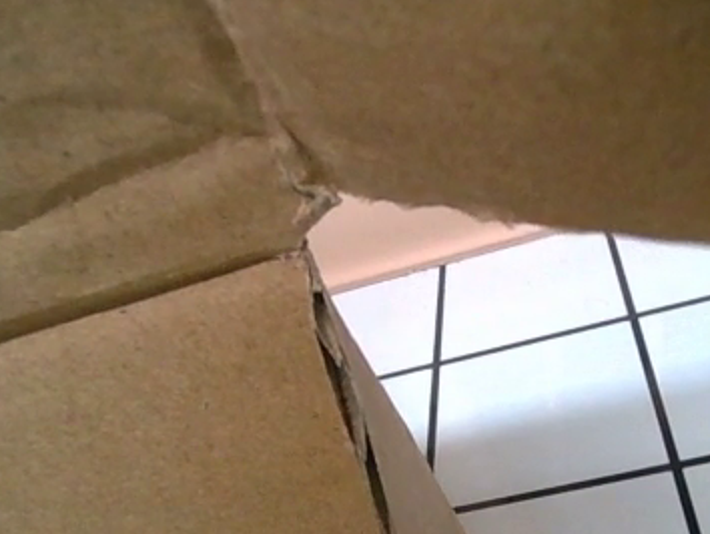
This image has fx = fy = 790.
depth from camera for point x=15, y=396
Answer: 3.3 inches
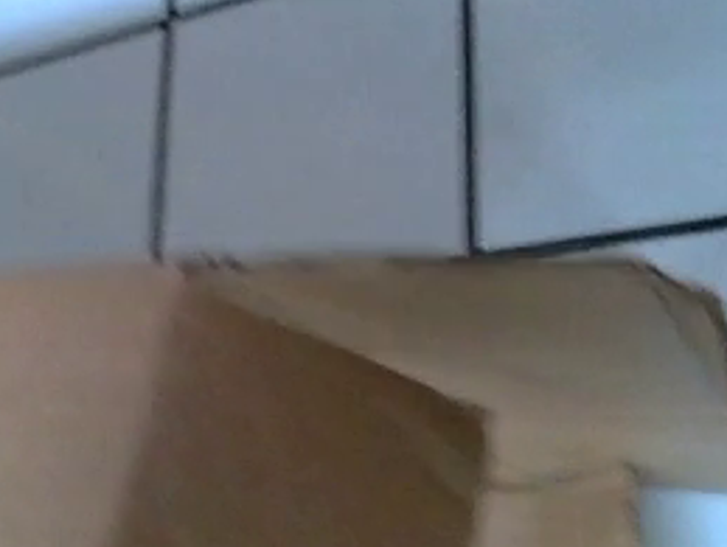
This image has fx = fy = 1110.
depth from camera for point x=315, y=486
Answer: 5.5 inches
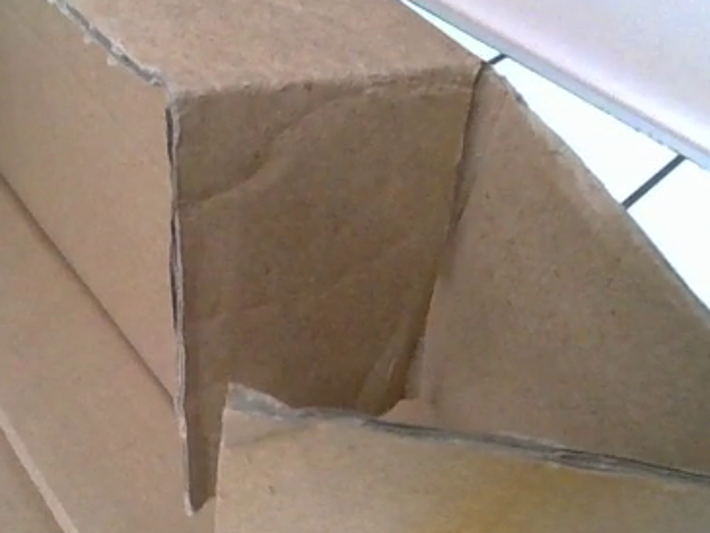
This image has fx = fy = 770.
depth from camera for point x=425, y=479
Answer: 2.9 inches
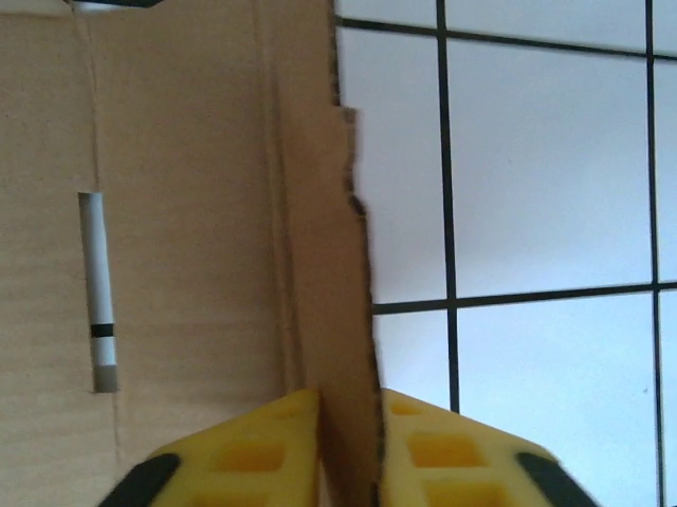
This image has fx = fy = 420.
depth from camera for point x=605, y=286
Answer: 6.8 inches
